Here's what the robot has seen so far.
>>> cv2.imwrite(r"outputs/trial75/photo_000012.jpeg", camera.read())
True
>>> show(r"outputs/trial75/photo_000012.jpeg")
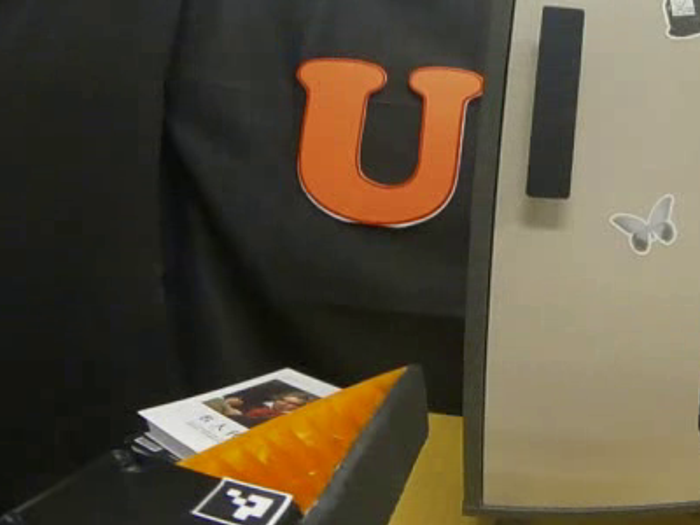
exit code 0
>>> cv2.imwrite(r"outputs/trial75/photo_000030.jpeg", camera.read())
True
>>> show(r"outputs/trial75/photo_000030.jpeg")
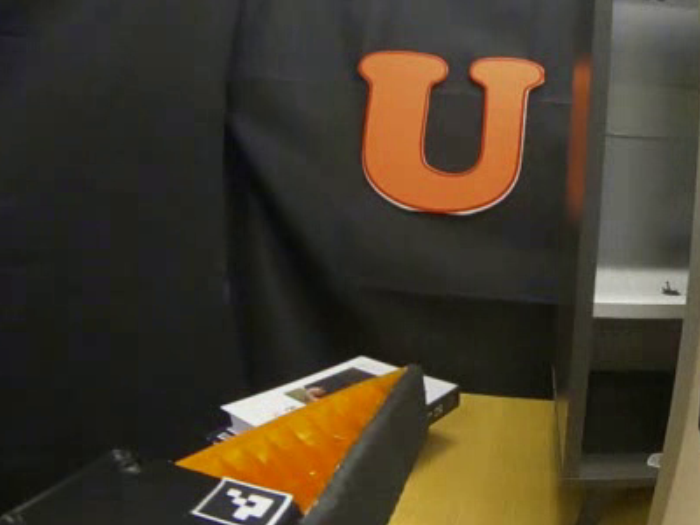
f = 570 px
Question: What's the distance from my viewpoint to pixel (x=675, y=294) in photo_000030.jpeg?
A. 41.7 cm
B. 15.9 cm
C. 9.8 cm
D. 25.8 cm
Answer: A.

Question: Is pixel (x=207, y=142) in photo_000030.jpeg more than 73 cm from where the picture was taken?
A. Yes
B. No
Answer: A.

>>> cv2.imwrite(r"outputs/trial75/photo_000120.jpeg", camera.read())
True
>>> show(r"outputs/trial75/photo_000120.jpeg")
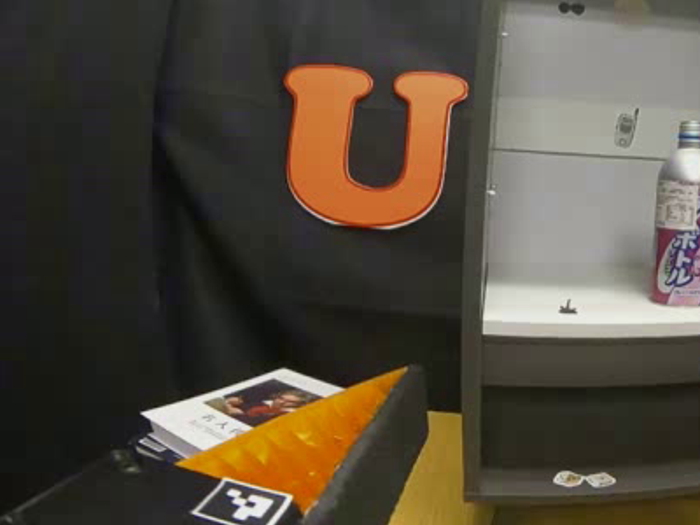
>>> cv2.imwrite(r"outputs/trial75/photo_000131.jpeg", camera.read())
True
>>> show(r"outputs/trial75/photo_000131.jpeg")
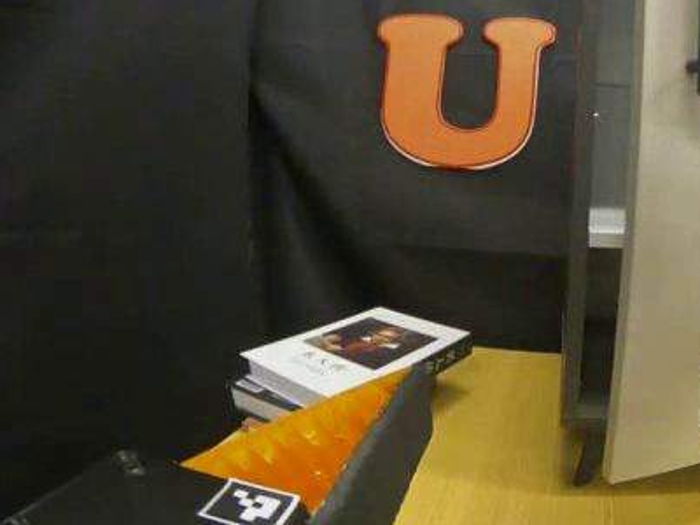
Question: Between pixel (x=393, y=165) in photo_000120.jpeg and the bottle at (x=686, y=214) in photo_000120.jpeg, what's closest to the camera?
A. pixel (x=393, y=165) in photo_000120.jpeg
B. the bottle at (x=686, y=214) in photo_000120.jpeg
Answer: B.

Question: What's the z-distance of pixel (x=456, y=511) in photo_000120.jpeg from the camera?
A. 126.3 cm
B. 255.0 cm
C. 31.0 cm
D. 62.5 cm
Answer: D.

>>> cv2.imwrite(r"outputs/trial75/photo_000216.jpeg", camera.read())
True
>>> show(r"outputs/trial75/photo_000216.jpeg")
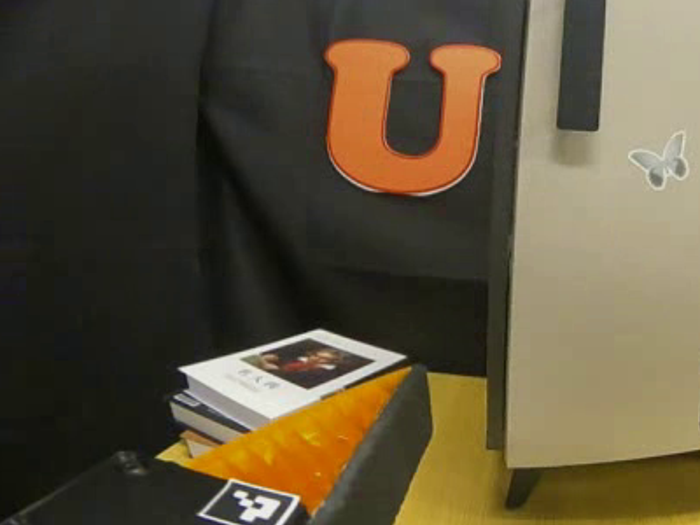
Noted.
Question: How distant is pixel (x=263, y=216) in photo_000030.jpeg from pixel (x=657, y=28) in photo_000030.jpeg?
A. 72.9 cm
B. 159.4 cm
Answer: A.

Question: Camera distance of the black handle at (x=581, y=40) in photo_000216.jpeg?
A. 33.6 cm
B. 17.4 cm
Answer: A.

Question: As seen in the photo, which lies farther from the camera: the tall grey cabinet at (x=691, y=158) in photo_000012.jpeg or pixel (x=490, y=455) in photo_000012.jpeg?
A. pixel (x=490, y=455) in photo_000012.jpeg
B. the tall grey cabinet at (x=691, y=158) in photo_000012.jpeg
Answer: A.

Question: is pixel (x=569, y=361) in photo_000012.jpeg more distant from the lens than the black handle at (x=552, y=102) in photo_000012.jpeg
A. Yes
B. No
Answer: A.

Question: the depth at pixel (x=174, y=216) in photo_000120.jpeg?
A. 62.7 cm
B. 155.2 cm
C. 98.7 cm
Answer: C.

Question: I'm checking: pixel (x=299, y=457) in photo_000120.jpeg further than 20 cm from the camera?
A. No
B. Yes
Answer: A.

